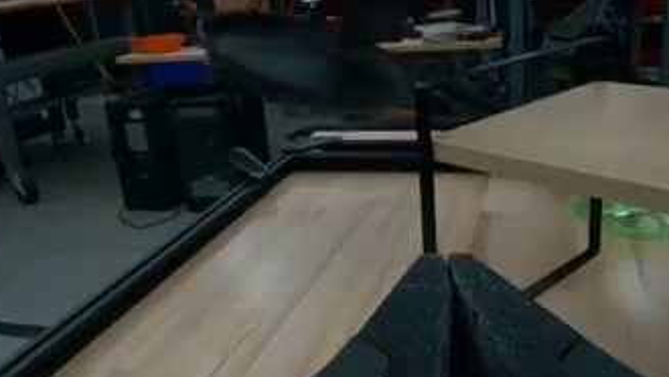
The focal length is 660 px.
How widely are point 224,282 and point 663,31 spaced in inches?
90.68

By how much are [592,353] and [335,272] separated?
1.639 feet

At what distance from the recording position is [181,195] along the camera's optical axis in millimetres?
3358

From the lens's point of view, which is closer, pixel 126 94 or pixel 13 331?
pixel 13 331

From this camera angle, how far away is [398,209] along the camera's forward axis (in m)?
0.69

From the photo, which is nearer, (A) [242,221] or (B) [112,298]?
(B) [112,298]

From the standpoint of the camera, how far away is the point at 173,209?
3384 mm

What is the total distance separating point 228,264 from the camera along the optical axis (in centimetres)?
60.2

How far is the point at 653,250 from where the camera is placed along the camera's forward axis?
0.54m

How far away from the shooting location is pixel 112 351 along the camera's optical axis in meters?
0.48

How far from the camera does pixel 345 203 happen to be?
0.72 meters

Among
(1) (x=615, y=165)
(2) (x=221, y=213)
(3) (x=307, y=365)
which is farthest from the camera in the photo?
(2) (x=221, y=213)

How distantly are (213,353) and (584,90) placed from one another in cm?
32.3

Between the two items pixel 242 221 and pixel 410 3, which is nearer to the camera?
pixel 410 3

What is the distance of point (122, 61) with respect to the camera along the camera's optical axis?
128.36 inches

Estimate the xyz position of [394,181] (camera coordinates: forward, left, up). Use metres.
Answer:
(0.780, -0.072, 0.009)

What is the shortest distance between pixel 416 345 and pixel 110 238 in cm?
326.0

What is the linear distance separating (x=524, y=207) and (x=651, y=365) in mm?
275

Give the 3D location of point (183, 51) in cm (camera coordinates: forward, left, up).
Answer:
(323.7, 72.1, 66.2)

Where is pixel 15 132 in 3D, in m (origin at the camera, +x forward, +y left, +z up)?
(3.807, 1.764, 0.313)

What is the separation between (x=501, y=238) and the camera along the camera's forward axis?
0.59 m

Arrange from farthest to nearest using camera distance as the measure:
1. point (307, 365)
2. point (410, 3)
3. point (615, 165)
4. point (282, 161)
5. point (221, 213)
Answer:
1. point (282, 161)
2. point (221, 213)
3. point (410, 3)
4. point (307, 365)
5. point (615, 165)

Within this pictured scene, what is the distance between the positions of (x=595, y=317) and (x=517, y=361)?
429 mm
